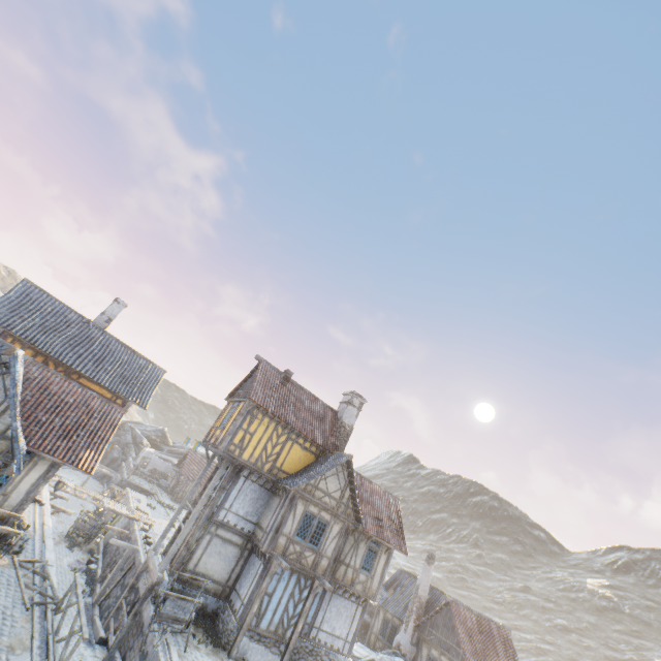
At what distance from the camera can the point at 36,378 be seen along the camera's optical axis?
16.0 m

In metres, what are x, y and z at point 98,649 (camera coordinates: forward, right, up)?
(15.07, -10.57, -14.53)

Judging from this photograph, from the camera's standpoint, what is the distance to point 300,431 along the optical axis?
19.8 m

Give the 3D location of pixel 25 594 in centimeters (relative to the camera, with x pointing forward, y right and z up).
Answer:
(1117, -1032, -892)

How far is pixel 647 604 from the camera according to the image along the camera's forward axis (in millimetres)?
73562

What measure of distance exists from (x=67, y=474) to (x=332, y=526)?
4164cm

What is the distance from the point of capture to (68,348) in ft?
66.1

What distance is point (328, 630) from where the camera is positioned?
60.7 feet

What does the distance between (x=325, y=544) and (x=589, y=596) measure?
93.4 meters

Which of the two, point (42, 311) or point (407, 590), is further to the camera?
point (407, 590)

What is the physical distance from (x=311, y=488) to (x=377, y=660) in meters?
12.8

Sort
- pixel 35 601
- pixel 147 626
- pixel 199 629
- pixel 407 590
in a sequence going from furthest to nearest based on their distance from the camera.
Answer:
1. pixel 407 590
2. pixel 199 629
3. pixel 147 626
4. pixel 35 601

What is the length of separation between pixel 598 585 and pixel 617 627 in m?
17.5

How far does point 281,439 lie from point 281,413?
1495 mm

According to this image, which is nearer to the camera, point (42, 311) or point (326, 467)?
point (326, 467)

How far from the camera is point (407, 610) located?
24891mm

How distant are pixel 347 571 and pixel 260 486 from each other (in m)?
7.07

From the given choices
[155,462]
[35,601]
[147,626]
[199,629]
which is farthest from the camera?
[155,462]

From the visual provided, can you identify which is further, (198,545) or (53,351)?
(53,351)

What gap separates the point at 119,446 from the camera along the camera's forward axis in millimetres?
51688

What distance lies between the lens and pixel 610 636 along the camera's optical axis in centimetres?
6097

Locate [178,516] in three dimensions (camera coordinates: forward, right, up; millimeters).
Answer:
(18688, -8614, -10541)

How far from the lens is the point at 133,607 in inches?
647
